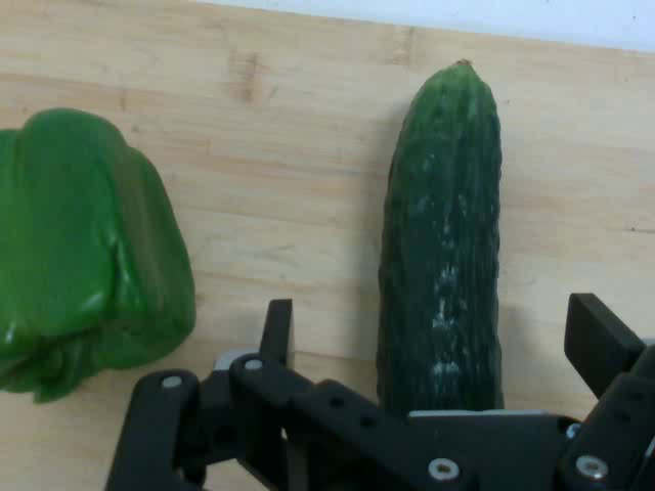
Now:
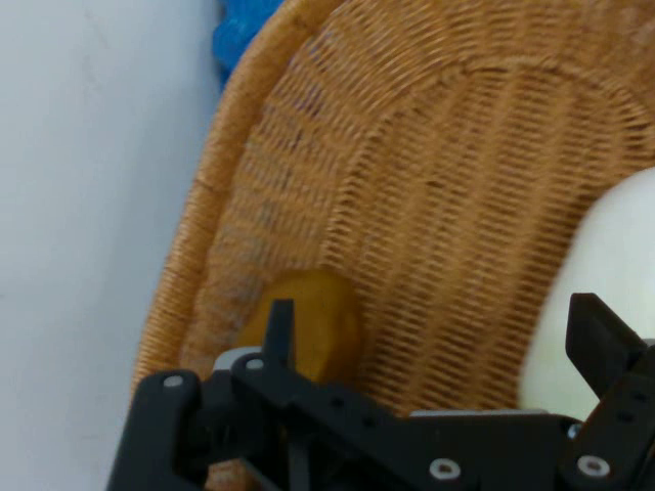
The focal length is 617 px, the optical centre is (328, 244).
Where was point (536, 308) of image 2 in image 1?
out of view
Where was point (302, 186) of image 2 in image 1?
out of view
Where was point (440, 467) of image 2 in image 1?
on the gripper
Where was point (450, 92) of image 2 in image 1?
out of view
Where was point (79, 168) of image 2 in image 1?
out of view
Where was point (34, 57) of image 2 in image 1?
out of view
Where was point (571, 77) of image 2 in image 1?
out of view
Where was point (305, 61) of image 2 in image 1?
out of view
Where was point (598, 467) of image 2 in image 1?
on the gripper
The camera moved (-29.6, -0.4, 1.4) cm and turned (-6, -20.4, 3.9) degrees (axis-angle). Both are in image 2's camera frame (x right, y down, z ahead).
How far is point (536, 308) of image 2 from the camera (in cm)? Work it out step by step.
Same point in image 1: out of view, so can't triangulate
Estimated depth ≈ 29.9 cm
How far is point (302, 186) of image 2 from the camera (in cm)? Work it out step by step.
Same point in image 1: out of view, so can't triangulate
Estimated depth ≈ 34.5 cm
